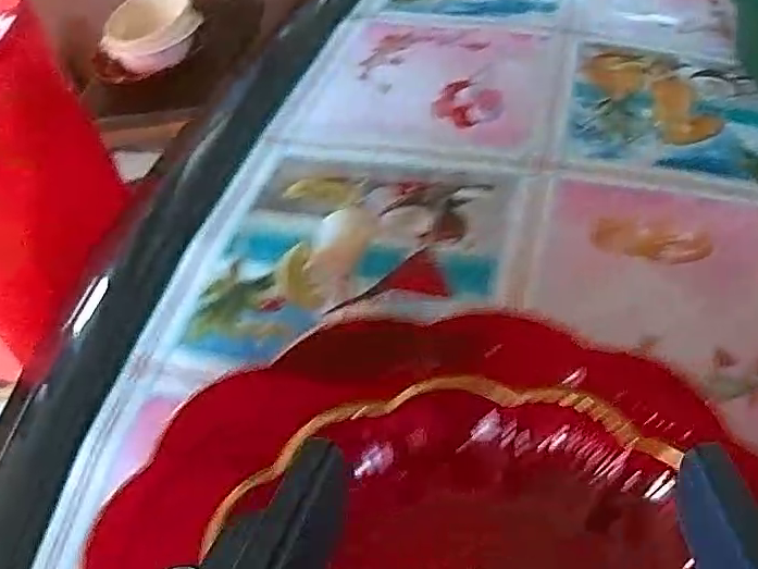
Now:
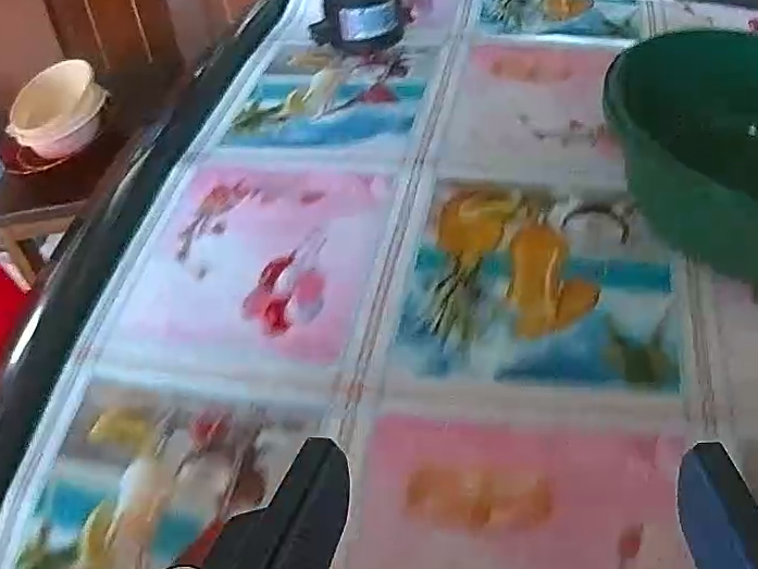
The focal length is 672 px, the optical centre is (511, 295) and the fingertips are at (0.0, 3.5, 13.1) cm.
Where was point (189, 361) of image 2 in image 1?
[382, 143]
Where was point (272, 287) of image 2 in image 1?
[454, 99]
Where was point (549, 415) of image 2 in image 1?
[700, 191]
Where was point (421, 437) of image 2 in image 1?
[600, 197]
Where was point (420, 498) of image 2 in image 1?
[603, 237]
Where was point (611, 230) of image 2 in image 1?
[727, 87]
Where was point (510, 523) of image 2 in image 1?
[677, 257]
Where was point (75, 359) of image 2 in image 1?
[263, 144]
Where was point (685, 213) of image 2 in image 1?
out of view
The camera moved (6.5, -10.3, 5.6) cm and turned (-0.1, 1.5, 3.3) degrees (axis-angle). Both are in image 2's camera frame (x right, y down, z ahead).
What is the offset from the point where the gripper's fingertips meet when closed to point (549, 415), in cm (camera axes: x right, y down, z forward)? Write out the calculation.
Match in image 1: (700, 191)
Lens distortion: small
Without the rotation = (700, 191) rotated by (0.1, -1.5, -3.3) degrees = (675, 180)
Shift in y = 180 - 415 = -235 px
Pixels from centre = 180 - 295 = -115 px
Depth = (focal length * move down - pixels from centre * move ahead) / shift = (672 * (-10.3) - (-115) * 5.6) / (-235) = (-6921.6 - (-644)) / (-235) = -6277.6 / (-235) = 26.7 cm
Right of the camera = (x - centre x) * depth / focal length = (549 - 511) * 26.7 / 672 = 1.5 cm
Down from the camera = (y - centre y) * depth / focal length = (415 - 295) * 26.7 / 672 = 4.8 cm
From the fingertips = (right, down, depth) - fingertips = (1.5, 4.8, 26.7) - (0.0, 3.5, 13.1) = (1.5, 1.3, 13.6) cm
Between the fingers? no
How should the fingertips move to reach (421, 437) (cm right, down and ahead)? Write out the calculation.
Match in image 1: (600, 197)
Lens distortion: small
Without the rotation = (600, 197) rotated by (0.1, -1.5, -3.3) degrees = (576, 192)
Shift in y = 192 - 437 = -245 px
Pixels from centre = 192 - 295 = -103 px
Depth = (focal length * move down - pixels from centre * move ahead) / shift = (672 * (-10.3) - (-103) * 5.6) / (-245) = (-6921.6 - (-576.8)) / (-245) = -6344.8 / (-245) = 25.9 cm
Right of the camera = (x - centre x) * depth / focal length = (421 - 511) * 25.9 / 672 = -3.5 cm
Down from the camera = (y - centre y) * depth / focal length = (437 - 295) * 25.9 / 672 = 5.5 cm
From the fingertips = (right, down, depth) - fingertips = (-3.5, 5.5, 25.9) - (0.0, 3.5, 13.1) = (-3.5, 2.0, 12.8) cm
Between the fingers? no
